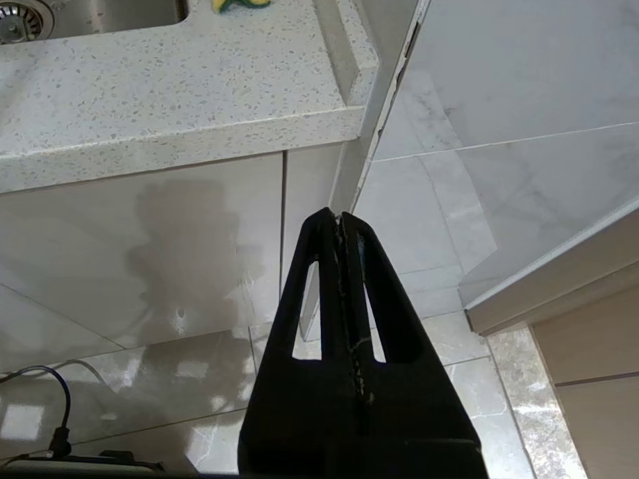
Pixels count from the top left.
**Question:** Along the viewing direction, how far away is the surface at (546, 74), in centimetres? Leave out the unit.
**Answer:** 30.5

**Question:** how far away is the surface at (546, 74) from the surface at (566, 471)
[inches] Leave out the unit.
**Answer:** 37.7

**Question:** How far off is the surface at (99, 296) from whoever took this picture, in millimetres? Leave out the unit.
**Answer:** 618

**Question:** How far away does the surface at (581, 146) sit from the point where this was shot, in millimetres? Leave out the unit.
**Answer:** 418

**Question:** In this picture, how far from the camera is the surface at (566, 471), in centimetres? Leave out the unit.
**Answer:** 95.7

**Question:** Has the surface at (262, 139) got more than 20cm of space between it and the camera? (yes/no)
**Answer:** yes

